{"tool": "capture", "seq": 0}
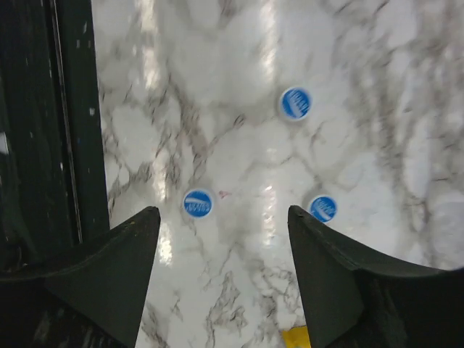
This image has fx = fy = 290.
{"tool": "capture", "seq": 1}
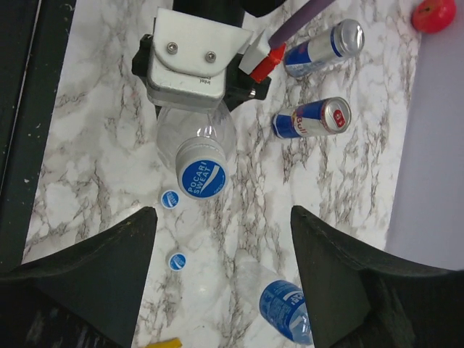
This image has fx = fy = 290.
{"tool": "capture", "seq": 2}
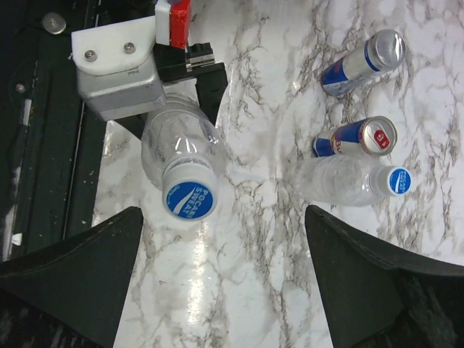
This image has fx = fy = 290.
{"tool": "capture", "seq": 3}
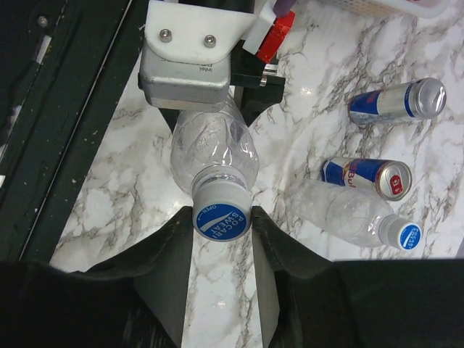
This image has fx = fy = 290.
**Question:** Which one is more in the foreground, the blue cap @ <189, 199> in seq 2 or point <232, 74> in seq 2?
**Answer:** the blue cap @ <189, 199> in seq 2

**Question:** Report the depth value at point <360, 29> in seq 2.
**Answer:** approx. 50.7cm

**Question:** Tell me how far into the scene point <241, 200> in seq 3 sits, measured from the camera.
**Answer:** approx. 13.8cm

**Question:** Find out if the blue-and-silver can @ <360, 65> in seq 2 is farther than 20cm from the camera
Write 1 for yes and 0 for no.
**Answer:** 1

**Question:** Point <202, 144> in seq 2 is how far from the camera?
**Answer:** approx. 18.4cm

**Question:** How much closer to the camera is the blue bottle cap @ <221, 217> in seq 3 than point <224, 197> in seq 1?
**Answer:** 33.9cm

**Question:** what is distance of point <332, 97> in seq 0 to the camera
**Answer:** approx. 25.0cm

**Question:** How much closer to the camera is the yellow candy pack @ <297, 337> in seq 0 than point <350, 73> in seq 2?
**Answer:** 12.6cm

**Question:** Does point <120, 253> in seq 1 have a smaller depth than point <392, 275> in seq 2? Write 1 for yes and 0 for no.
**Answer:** 0

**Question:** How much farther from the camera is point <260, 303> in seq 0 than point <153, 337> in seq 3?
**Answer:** 21.6cm

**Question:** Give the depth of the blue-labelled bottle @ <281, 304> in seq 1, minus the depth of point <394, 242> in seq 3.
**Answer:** 9.4cm

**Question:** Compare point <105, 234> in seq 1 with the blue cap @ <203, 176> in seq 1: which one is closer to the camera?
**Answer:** point <105, 234> in seq 1

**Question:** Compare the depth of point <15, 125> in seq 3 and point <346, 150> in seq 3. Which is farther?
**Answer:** point <346, 150> in seq 3

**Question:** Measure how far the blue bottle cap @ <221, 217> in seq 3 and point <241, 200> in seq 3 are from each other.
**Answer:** approx. 1.3cm

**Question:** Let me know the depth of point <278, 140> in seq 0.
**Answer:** approx. 25.7cm

